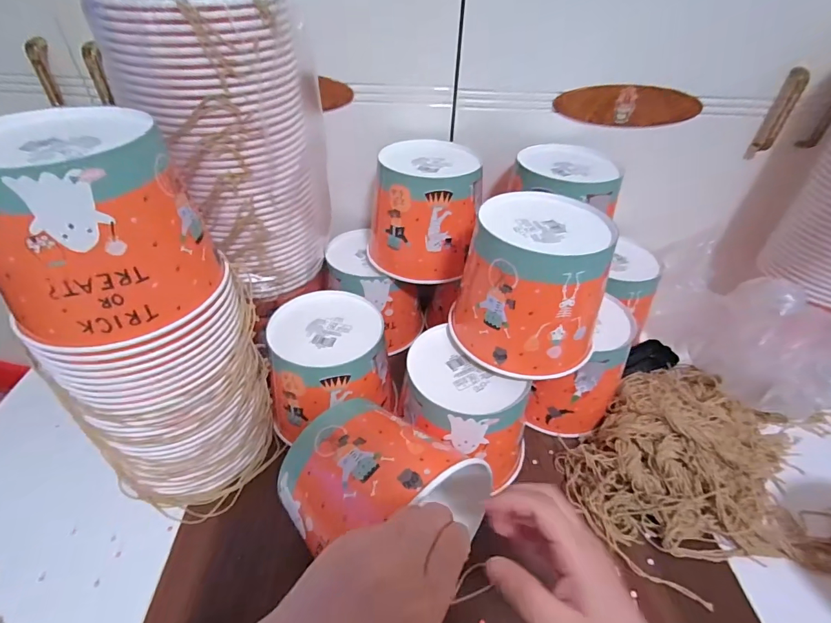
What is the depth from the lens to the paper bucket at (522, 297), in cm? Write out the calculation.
Edges: (553, 194), (510, 377)
Actual size across the view ≈ 19.8 cm
Apparent size = √((553 − 510)² + (377 − 194)²) = 188 px
Focal length ≈ 420 px
Depth = focal length × actual size ÷ apparent size = 420 × 19.8 ÷ 188 = 44.2 cm
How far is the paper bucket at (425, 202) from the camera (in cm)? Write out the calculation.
Edges: (424, 139), (424, 284)
Actual size across the view ≈ 19.4 cm
Apparent size = 284 − 139 = 145 px
Depth = focal length × actual size ÷ apparent size = 420 × 19.4 ÷ 145 = 56.2 cm
